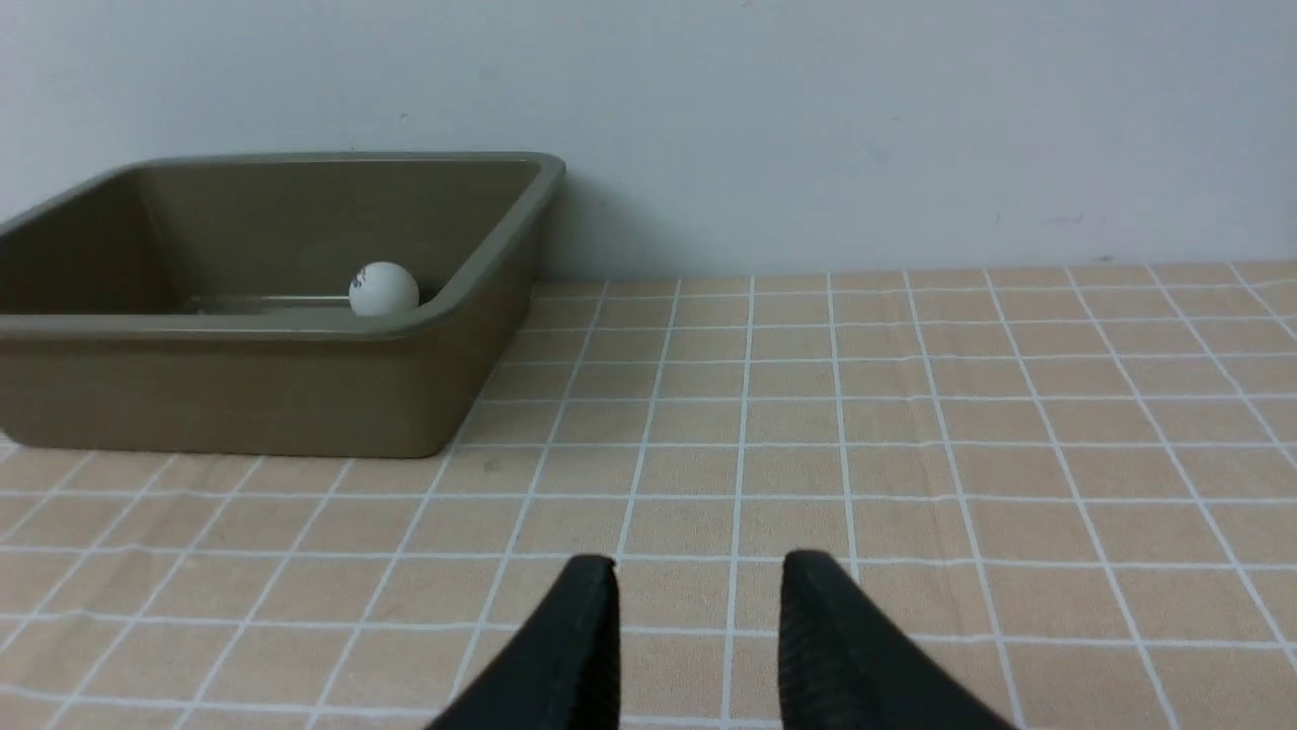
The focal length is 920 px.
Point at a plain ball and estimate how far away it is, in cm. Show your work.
Position in the image: (385, 287)
Opposite edges: (349, 288), (417, 288)
Span in pixels = 417 - 349 = 68 px
Real span: about 3.9 cm
Depth = focal length * real span / span in pixels = 920 * 3.9 / 68 = 52.8 cm
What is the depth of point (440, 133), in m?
0.58
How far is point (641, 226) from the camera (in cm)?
59.6
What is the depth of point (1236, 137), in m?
0.53
